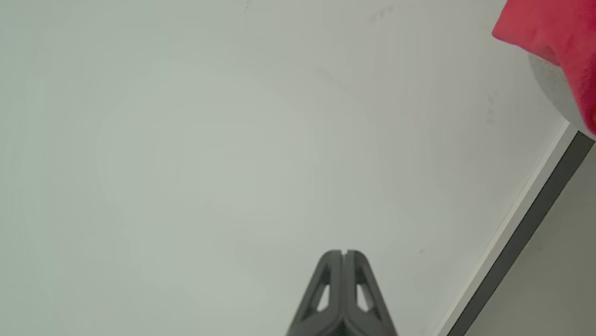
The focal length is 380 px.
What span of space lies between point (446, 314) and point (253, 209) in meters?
0.468

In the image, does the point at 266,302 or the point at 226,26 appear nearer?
the point at 226,26

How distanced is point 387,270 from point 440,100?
1.087 feet

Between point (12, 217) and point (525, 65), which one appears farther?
point (12, 217)

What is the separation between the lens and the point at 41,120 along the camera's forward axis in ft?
2.142

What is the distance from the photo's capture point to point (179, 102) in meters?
0.632

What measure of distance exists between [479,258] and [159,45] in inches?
26.00

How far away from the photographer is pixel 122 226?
717mm

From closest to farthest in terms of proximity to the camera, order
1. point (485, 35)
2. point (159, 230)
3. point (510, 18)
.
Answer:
point (510, 18), point (485, 35), point (159, 230)

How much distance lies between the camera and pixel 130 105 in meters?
0.638

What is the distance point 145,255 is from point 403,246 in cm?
49.1

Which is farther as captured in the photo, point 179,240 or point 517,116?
point 179,240

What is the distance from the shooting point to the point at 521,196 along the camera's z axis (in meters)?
0.645

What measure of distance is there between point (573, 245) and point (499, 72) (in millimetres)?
319

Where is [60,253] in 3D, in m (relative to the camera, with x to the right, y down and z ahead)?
(-0.444, 0.161, 0.742)

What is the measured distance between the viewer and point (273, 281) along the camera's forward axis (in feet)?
2.432

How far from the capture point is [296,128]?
63.4 centimetres

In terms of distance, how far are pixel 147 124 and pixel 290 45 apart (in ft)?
0.844

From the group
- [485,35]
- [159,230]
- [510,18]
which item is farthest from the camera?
[159,230]

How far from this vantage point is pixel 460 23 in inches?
22.18

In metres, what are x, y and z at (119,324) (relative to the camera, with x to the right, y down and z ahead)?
(-0.379, 0.331, 0.801)

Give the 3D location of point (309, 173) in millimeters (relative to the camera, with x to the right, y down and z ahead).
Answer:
(21, 10, 658)

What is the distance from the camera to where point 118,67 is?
2.031ft
